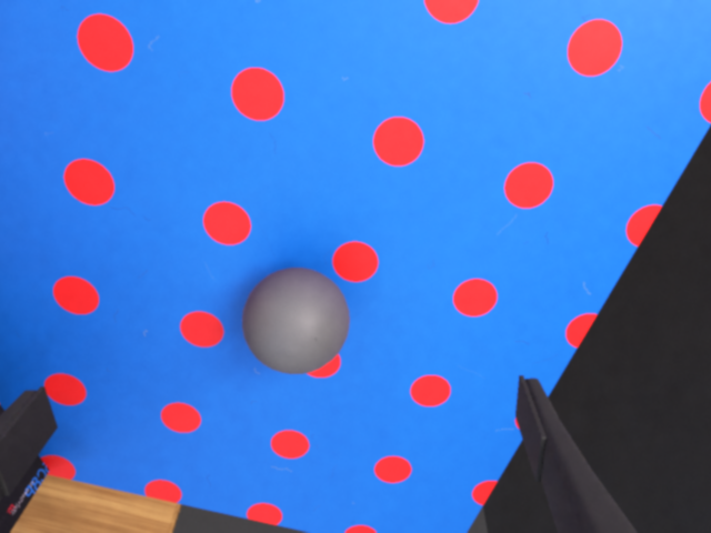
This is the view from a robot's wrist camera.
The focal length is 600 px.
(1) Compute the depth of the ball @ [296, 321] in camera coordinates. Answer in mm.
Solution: 208mm
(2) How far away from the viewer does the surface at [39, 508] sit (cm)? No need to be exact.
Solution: 31cm
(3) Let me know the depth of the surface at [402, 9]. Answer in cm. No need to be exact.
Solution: 19cm
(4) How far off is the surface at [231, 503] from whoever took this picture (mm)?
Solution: 305mm
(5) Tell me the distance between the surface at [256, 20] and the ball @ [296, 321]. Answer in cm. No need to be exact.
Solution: 10cm
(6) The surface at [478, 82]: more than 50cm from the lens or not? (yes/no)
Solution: no
